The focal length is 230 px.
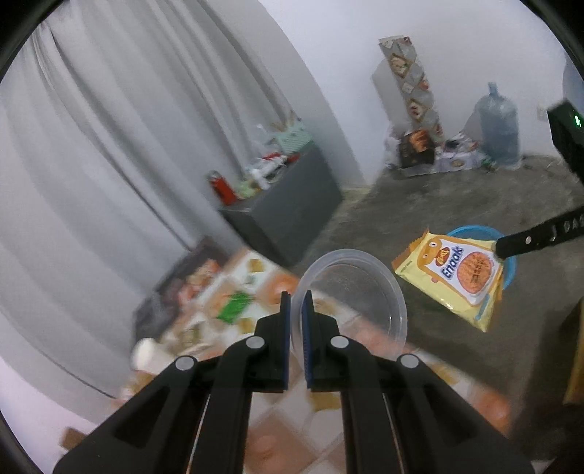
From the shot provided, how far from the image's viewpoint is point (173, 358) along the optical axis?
0.376 meters

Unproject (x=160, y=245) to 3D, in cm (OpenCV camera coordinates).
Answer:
(-61.5, -0.5, 92.6)

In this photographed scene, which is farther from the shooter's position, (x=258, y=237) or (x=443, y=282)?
(x=258, y=237)

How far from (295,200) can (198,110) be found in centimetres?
74.2

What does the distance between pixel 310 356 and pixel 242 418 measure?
0.118 ft

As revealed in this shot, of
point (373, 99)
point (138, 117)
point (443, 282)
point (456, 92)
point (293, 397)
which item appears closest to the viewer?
point (443, 282)

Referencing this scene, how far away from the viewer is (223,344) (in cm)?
36.7

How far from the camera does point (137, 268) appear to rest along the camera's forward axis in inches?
36.27

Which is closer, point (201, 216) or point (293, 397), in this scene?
point (293, 397)

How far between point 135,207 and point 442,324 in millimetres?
1265

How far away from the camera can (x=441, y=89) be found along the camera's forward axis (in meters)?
0.877

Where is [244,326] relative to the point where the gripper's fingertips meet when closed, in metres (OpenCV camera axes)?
(-0.084, 0.106, 0.244)

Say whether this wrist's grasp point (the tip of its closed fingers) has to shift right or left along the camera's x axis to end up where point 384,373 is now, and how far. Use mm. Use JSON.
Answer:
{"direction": "right", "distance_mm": 34}

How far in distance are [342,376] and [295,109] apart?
136.3 cm

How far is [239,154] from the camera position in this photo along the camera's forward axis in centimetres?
120.3

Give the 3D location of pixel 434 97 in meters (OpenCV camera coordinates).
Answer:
(0.875, -0.919, 0.951)

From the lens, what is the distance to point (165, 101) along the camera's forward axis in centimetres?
82.3

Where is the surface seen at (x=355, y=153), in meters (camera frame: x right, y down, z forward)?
(0.360, -0.533, 1.178)

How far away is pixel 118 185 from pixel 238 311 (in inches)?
32.35

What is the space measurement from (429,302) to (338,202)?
0.813m

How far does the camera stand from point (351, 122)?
111.1 cm

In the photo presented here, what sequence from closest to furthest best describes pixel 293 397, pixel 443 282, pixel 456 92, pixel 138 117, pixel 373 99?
pixel 443 282 < pixel 293 397 < pixel 138 117 < pixel 456 92 < pixel 373 99

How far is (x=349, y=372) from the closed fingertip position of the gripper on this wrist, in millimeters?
70

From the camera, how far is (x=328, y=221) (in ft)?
4.163

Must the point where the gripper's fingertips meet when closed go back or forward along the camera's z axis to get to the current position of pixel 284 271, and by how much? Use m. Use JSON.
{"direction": "forward", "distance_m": 0.293}

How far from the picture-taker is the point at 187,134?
0.967 m

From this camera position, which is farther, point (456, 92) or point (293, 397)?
point (456, 92)
